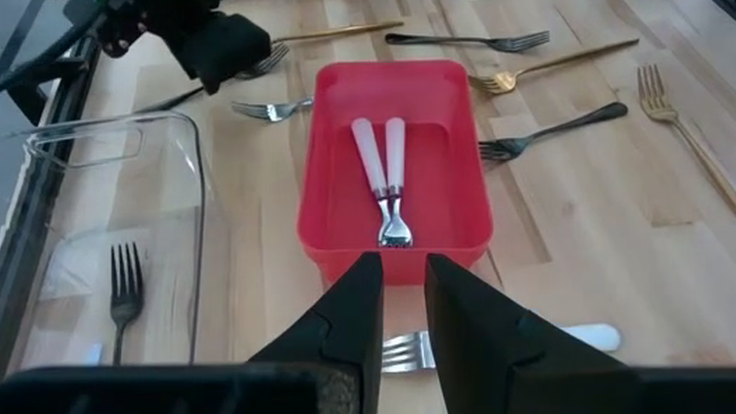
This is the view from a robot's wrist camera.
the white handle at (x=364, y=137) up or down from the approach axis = down
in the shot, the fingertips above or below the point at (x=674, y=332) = above
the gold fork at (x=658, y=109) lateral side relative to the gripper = right
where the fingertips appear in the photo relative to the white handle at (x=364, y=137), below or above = below
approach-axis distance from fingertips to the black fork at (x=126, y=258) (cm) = 22.0
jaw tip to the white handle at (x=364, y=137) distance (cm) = 31.0
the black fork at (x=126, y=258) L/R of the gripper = left
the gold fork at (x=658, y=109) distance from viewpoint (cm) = 42.7
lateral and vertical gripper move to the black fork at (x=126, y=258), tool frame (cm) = 19.9 to the left and 11.6 down
